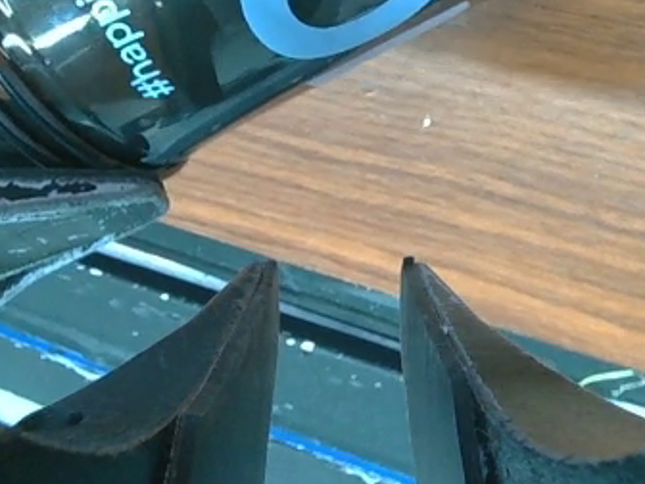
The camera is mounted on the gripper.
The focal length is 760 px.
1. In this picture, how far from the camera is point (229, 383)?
Depth: 91 mm.
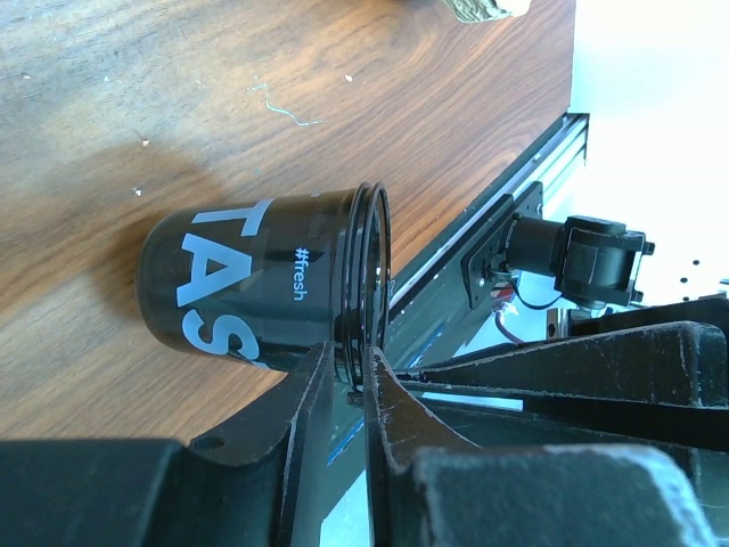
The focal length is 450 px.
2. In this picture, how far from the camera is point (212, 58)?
Depth: 210 mm.
